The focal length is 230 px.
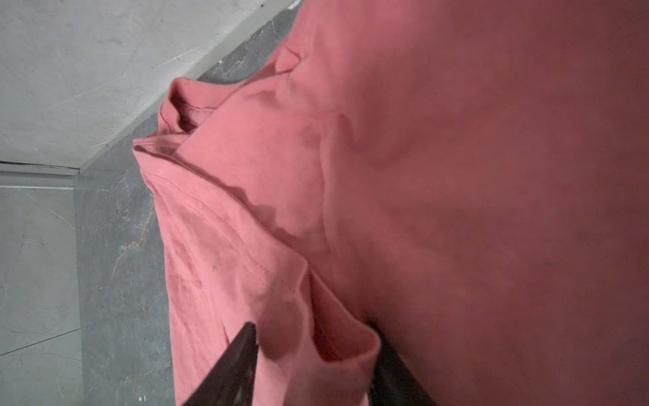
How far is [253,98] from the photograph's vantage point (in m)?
0.114

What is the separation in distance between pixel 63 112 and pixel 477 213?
388 millimetres

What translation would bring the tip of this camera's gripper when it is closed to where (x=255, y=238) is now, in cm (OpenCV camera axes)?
(-2.6, -3.5, 1.6)

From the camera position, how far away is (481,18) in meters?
0.073

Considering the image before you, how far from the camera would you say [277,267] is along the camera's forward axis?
10.3cm

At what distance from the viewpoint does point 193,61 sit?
194 mm

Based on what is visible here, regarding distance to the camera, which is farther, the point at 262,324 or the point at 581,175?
the point at 262,324

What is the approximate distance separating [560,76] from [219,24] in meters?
0.190

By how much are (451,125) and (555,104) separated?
0.026 metres

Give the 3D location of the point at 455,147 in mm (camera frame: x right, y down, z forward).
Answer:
(49, -18, 77)

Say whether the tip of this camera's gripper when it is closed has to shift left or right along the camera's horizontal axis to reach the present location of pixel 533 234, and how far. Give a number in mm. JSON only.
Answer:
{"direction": "right", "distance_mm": 67}

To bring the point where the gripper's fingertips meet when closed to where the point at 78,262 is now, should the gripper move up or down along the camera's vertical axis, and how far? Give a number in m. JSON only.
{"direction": "down", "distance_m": 0.045}

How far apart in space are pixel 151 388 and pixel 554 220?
1.073 feet

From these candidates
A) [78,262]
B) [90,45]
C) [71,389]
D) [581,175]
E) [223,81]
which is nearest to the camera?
[581,175]

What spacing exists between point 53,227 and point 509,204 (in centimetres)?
67.4

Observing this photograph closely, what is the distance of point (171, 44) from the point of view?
7.02 inches

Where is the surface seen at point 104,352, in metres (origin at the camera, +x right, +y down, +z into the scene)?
(-0.287, 0.195, 0.316)

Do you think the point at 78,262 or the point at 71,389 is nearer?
the point at 78,262

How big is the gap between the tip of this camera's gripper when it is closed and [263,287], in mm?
29

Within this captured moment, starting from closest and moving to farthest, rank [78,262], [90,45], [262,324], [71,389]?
[262,324] → [90,45] → [78,262] → [71,389]

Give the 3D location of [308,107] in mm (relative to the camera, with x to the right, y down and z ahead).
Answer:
(-1, -39, 99)

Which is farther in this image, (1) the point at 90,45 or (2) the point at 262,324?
(1) the point at 90,45

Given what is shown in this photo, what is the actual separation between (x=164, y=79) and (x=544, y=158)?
0.274 metres

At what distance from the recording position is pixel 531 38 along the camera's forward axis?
6.8 centimetres

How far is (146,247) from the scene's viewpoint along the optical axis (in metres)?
0.227

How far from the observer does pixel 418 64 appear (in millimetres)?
81

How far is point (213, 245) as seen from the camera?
130 millimetres
